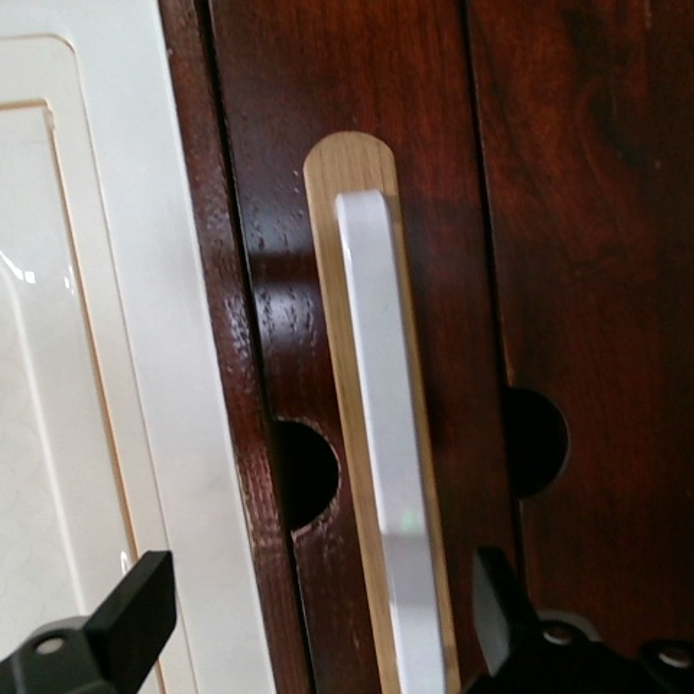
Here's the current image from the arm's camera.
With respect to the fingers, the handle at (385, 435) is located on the right.
